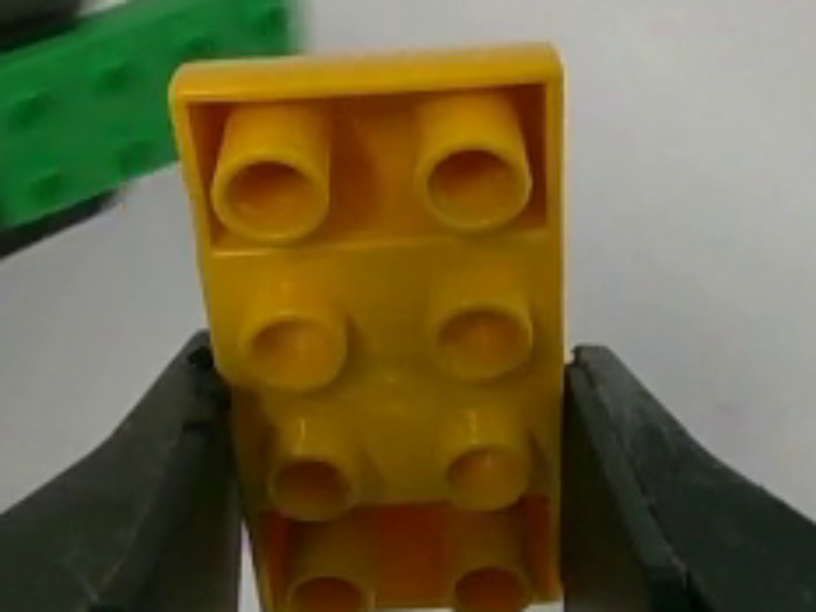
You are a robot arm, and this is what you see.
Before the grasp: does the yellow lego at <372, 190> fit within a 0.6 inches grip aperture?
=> no
